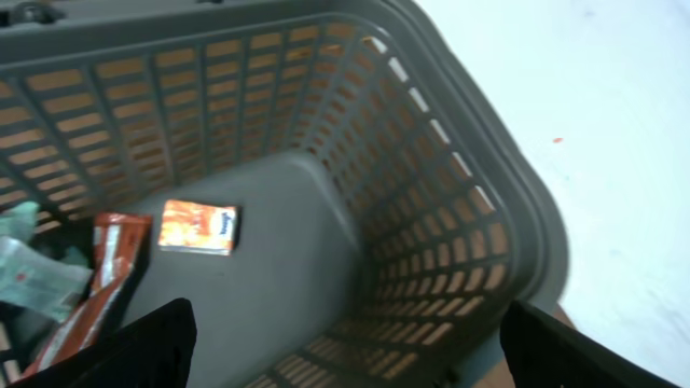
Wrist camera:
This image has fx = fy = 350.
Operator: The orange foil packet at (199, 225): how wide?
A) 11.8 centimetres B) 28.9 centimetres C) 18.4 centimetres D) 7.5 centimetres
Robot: D) 7.5 centimetres
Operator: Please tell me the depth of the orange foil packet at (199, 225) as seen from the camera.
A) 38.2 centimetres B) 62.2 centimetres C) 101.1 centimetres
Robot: A) 38.2 centimetres
